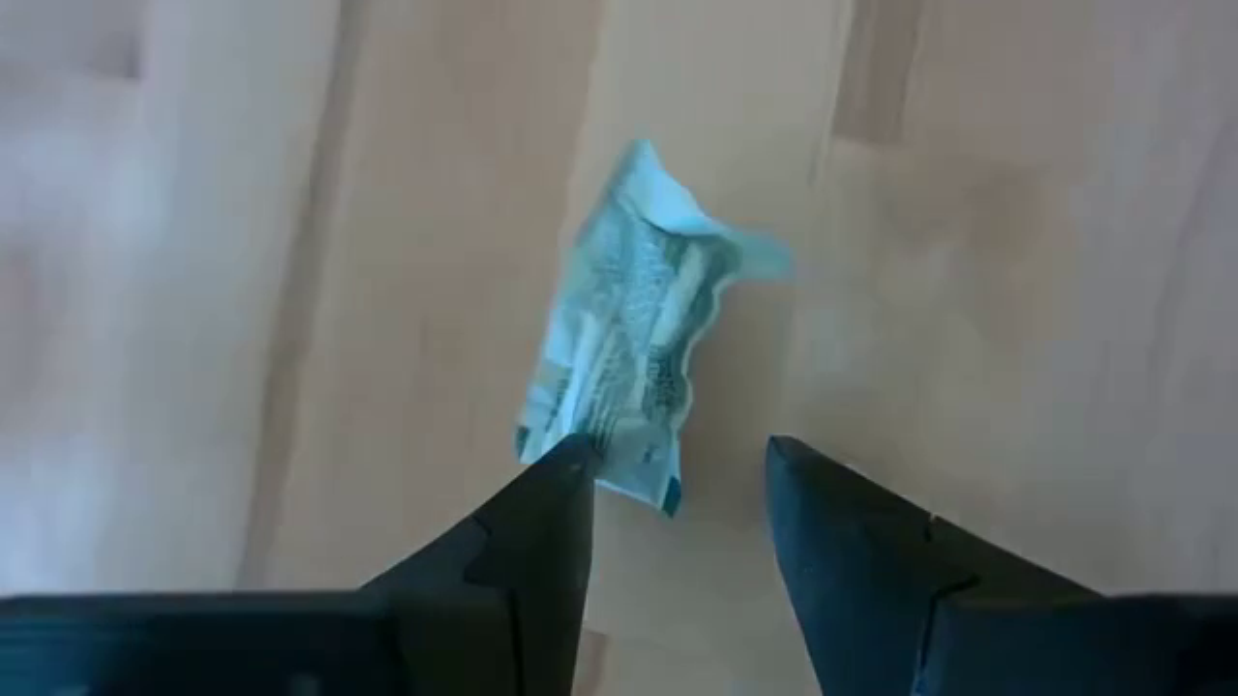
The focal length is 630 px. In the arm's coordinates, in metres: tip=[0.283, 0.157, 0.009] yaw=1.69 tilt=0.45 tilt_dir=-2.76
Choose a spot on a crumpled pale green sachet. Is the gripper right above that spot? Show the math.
Crumpled pale green sachet: pixel (635, 362)
Going straight down, the gripper lands at: (682, 463)
Gap right in the picture ≈ -0.008 m
Gap up in the picture ≈ 0.018 m
Picture right, in the arm's axes = (cos(yaw), sin(yaw)) = (cos(1.69), sin(1.69)) = (-0.119, 0.993)
Picture up, in the arm's axes = (-sin(yaw), cos(yaw)) = (-0.993, -0.119)
Move = gap right × picture right + gap up × picture up = -0.008 × (-0.119, 0.993) + 0.018 × (-0.993, -0.119) = (-0.017, -0.010) m
New position = tip + move = (0.283, 0.157) + (-0.017, -0.010) = (0.266, 0.147) m
Distance to move = √((-0.017)² + (-0.010)²) = 0.01972 m
Lined up (within 0.02 m)? 0.01972 < 0.02, so yes
